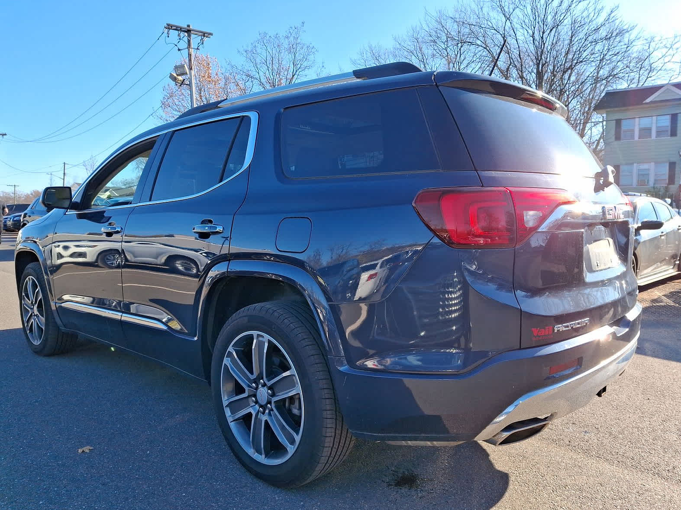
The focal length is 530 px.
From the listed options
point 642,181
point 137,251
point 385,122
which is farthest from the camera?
point 642,181

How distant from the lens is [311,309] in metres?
2.36

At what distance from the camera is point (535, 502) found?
2402 millimetres

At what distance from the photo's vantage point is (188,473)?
8.80ft

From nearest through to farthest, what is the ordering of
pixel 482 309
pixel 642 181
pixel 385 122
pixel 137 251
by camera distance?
1. pixel 482 309
2. pixel 385 122
3. pixel 137 251
4. pixel 642 181

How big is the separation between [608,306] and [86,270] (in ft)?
11.2

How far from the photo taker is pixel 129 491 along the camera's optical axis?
8.26ft

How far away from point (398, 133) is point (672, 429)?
2.51 meters

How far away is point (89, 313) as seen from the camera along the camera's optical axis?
12.7 ft

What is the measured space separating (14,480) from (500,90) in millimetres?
3049

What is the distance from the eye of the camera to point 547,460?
2.78 m

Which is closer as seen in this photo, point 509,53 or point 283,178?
point 283,178

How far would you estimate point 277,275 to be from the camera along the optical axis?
2439mm

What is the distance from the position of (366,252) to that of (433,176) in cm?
40

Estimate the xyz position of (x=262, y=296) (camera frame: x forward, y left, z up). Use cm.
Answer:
(283, 42, -22)

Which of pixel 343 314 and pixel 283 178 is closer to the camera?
pixel 343 314

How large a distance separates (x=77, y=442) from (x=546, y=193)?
2829mm

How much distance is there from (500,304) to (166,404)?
2.55 m

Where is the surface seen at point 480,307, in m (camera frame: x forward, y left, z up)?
(1.96, -0.52, -0.19)

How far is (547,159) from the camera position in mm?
2412

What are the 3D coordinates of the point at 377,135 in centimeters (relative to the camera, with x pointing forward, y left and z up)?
(235, -17, 54)

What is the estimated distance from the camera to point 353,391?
85.0 inches
